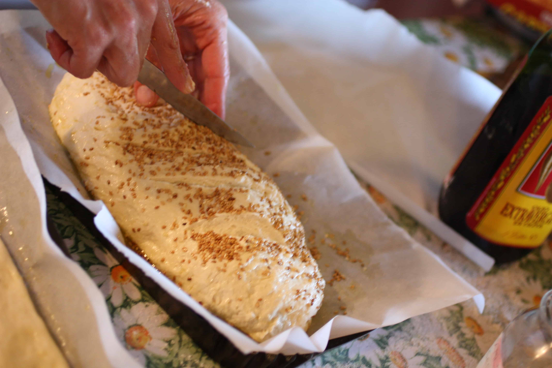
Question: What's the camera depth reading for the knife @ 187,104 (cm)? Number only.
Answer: 38.9

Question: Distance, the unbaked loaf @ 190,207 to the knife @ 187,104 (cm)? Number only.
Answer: 8.5

